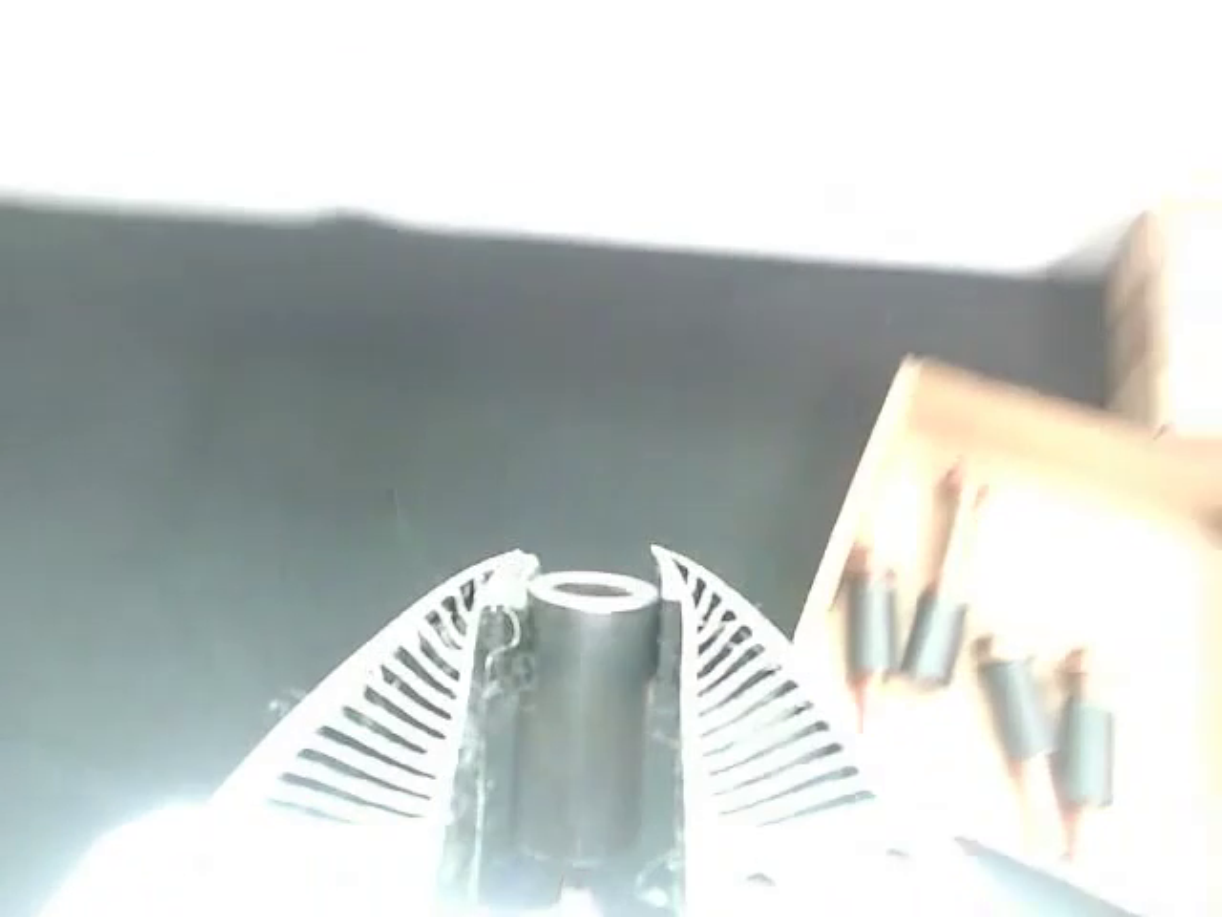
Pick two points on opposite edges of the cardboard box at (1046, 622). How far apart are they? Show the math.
Physical size ≈ 16.3 cm
Edges: (978, 839), (1111, 416)
Size in the image = sqrt((1111 - 978)^2 + (839 - 416)^2) = 443 px
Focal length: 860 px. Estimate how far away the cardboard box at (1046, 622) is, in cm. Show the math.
Distance = focal length * physical size / size in the image = 860 * 16.3 / 443 = 31.6 cm
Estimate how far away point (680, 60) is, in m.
0.37
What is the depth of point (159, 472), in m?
0.47
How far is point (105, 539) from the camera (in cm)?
45.2
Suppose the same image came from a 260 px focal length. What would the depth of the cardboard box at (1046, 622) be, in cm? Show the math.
Distance = focal length * physical size / size in the image = 260 * 16.3 / 443 = 9.6 cm
